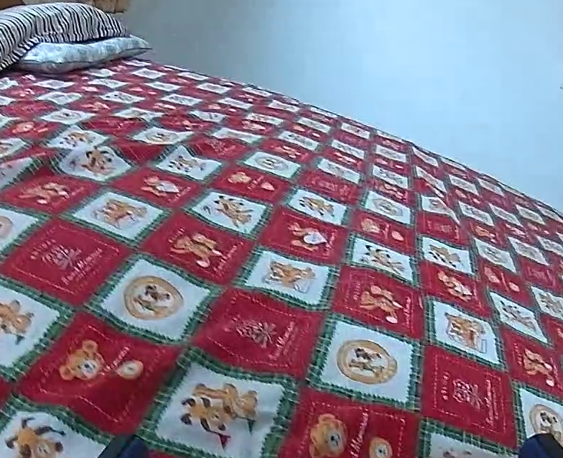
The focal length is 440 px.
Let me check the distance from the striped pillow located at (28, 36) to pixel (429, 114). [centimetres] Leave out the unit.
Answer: 168.7
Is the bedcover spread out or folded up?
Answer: It is spread out over the bed, with a few wrinkles.
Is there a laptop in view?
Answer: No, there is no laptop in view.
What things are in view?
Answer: A bed with a checked red, white and green cover, two pillows, a pale wall and dark gripper tips at the bottom edge.
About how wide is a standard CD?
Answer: About 12 centimetres.
